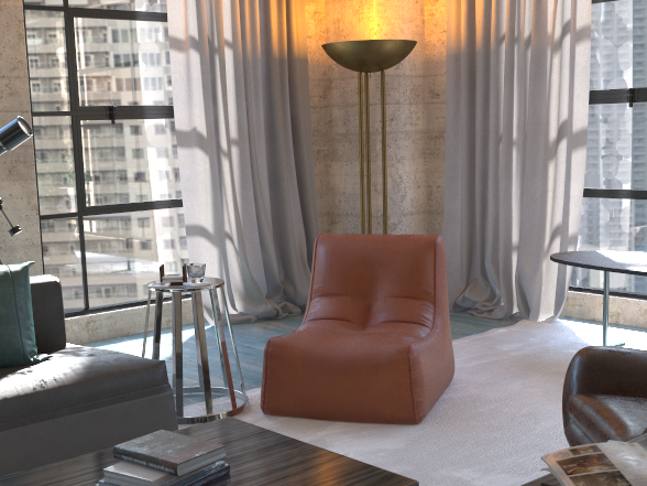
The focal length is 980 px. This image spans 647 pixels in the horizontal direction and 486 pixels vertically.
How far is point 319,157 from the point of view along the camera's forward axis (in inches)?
290

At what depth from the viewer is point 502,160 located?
6497 millimetres

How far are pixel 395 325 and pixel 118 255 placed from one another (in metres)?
2.44

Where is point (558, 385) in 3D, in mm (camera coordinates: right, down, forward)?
(1160, 702, 4821)

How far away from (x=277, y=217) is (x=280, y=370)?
8.48 feet

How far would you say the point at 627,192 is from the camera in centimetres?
622

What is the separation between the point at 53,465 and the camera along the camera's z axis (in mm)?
2916

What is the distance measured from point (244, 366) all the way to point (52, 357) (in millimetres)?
1556

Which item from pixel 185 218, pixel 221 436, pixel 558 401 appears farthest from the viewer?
pixel 185 218

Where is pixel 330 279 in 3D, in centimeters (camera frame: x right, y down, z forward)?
(4, 18, 490)

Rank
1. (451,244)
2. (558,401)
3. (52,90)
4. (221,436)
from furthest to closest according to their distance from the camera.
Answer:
1. (451,244)
2. (52,90)
3. (558,401)
4. (221,436)

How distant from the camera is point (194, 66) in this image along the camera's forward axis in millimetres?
6422

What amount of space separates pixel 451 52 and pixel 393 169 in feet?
3.00

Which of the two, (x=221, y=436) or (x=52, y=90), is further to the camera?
(x=52, y=90)

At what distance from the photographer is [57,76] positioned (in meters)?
5.99

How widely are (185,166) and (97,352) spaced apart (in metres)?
2.48

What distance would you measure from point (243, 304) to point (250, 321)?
12 centimetres

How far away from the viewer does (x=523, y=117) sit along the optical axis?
6.40m

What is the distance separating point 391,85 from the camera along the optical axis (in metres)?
7.07

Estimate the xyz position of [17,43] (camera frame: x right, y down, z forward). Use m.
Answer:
(-1.79, -1.16, 5.73)

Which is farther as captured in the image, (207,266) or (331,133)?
(331,133)

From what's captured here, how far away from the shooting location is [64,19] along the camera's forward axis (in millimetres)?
5999
